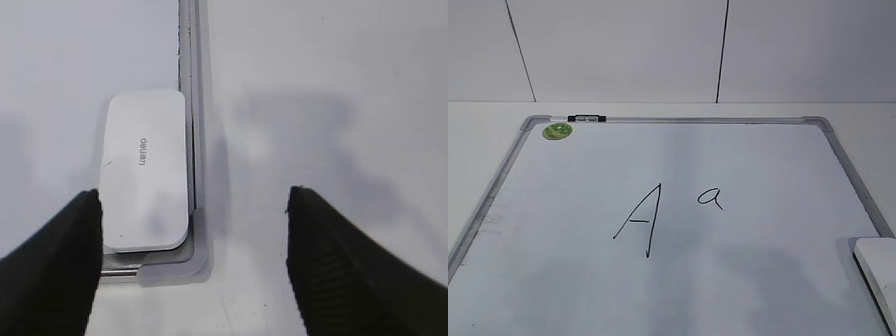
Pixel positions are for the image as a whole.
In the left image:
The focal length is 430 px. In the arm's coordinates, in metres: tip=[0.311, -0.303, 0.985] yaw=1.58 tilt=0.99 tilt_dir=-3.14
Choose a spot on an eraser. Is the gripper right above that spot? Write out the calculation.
Eraser: pixel (146, 169)
Spot straight below the gripper: (187, 323)
Error right in the image: about -0.028 m
Error up in the image: about 0.094 m
Image right, in the arm's axes = (cos(yaw), sin(yaw)) = (cos(1.58), sin(1.58)) = (-0.009, 1.000)
Image up, in the arm's axes = (-sin(yaw), cos(yaw)) = (-1.000, -0.009)
Move = error right * image right + error up * image up = -0.028 * (-0.009, 1.000) + 0.094 * (-1.000, -0.009) = (-0.094, -0.029) m
New position = tip + move = (0.311, -0.303) + (-0.094, -0.029) = (0.217, -0.332) m
Distance to move = sqrt((-0.094)^2 + (-0.029)^2) = 0.098 m
Lined up (within 0.02 m)? 0.098 >= 0.02, so no
